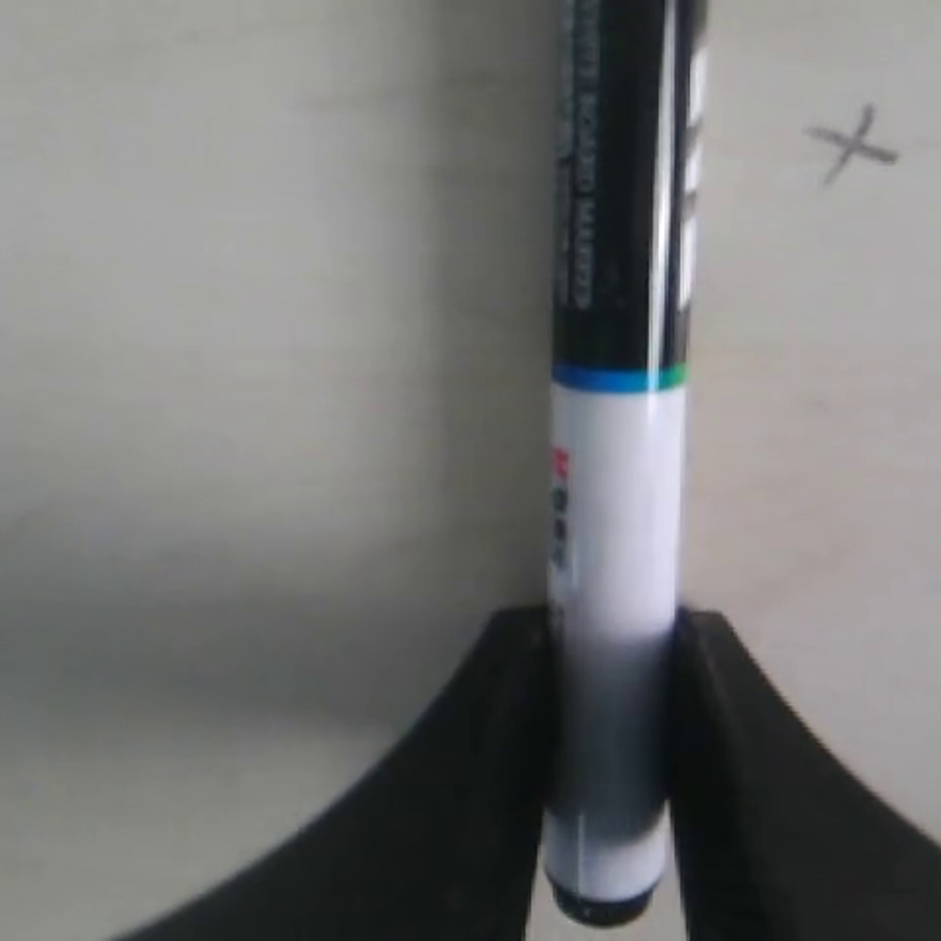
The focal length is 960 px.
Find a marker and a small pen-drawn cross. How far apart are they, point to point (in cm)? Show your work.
Marker: at (632, 53), depth: about 8.7 cm
Small pen-drawn cross: at (853, 146), depth: about 10.4 cm
Offset in the image plane: about 2.5 cm
Depth offset = 10.4 - 8.7 = 1.7 cm
Straight-line distance = sqrt(offset in the image plane^2 + depth offset^2) = sqrt(2.5^2 + 1.7^2) = 3.0 cm
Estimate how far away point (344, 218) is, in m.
0.107
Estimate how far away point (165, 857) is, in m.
0.133
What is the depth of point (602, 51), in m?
0.088
